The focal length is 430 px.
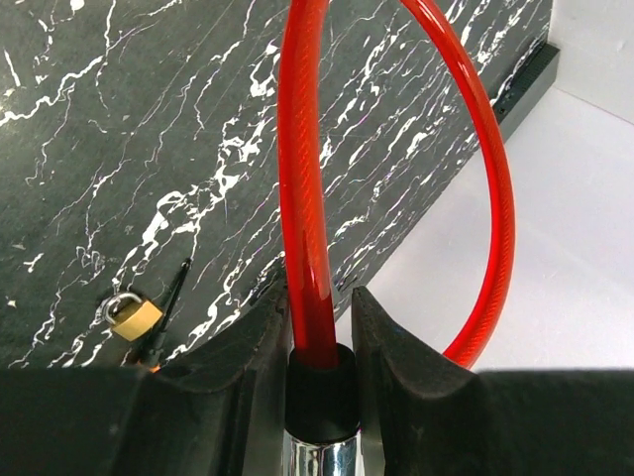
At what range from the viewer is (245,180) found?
0.379 meters

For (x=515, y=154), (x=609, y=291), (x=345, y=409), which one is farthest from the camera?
(x=515, y=154)

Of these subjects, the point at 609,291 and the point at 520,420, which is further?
the point at 609,291

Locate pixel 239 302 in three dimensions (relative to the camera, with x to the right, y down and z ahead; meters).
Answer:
(-0.091, 0.076, 0.507)

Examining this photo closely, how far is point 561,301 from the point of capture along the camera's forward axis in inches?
27.95

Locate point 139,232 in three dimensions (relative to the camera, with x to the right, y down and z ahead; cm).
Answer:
(-13.5, -0.4, 32.9)

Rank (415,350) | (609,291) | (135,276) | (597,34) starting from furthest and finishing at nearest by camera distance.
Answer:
(609,291) > (597,34) > (135,276) > (415,350)

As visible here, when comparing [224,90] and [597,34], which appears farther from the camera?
[597,34]

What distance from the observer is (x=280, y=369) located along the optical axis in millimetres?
112

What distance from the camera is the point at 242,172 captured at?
368 mm

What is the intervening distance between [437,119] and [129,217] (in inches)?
16.65

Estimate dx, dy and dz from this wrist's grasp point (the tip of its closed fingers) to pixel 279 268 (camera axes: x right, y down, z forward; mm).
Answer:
(-46, 18, 374)

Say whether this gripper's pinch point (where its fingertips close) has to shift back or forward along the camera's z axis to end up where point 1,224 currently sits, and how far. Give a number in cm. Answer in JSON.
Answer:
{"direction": "forward", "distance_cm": 10.2}

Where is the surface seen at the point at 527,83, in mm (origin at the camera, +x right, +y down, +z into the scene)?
(344, -251, 688)

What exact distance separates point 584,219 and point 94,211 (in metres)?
0.745

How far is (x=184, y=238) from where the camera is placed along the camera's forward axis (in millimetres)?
370

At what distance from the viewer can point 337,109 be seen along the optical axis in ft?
1.336

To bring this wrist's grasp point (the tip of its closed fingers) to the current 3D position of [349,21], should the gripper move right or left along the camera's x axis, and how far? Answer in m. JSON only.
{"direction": "right", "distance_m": 0.025}

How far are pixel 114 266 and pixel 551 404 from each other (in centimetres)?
34.8

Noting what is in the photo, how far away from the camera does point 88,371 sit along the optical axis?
3.4 cm

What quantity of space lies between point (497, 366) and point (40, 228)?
27.80 inches

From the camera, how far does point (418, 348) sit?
0.088 metres

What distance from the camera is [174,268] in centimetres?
38.4

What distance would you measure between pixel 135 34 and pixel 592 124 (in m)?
0.781

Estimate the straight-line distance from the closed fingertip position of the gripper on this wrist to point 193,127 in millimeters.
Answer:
202

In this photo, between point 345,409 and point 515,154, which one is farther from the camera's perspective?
point 515,154

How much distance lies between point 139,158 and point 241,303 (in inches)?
10.18
